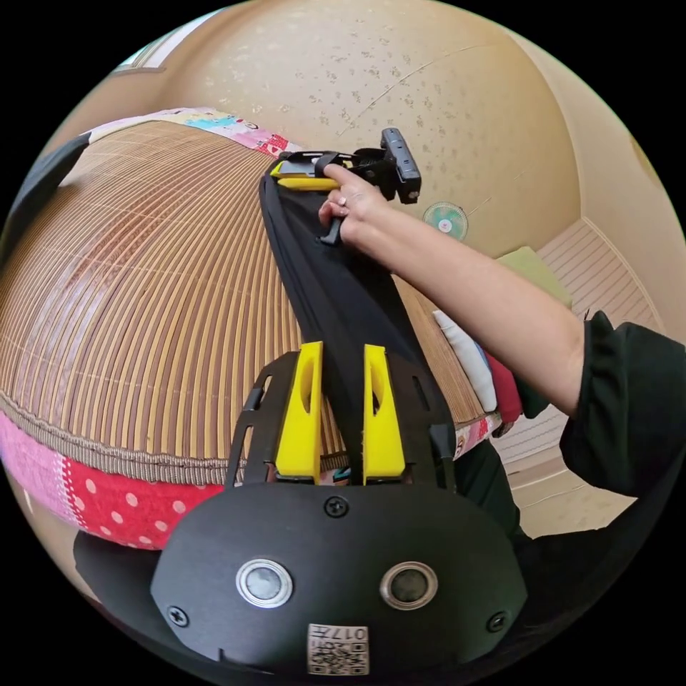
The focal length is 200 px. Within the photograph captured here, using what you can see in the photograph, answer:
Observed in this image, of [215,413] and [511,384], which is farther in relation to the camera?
[511,384]

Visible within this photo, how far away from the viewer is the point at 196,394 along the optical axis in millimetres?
122

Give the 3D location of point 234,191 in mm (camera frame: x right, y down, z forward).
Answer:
(-218, -308, 279)

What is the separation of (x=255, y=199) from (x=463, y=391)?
0.702m

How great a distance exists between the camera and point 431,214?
1.386 metres

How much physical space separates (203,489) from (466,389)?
0.663m

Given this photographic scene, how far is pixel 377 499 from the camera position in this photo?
0.047 metres

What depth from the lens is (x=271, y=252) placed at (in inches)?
10.43

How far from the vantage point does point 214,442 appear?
0.115m

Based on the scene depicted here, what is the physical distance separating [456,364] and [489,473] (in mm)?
380

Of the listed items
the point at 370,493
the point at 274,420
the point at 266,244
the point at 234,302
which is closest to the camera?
the point at 370,493

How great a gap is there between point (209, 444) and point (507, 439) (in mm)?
3047

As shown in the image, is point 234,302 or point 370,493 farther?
point 234,302

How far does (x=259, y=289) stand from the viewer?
0.705ft

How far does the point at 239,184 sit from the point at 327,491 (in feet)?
1.707

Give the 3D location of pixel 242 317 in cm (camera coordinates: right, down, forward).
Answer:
(-10.3, -3.3, 18.3)

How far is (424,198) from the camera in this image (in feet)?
4.732

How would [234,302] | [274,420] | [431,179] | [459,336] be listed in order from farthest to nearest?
1. [431,179]
2. [459,336]
3. [234,302]
4. [274,420]

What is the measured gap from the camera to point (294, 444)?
0.225 ft

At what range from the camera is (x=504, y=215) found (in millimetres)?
1551

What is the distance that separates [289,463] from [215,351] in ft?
0.428

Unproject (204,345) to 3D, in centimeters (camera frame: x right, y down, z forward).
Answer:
(-11.9, -0.5, 14.3)

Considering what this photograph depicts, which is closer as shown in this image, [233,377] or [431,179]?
[233,377]
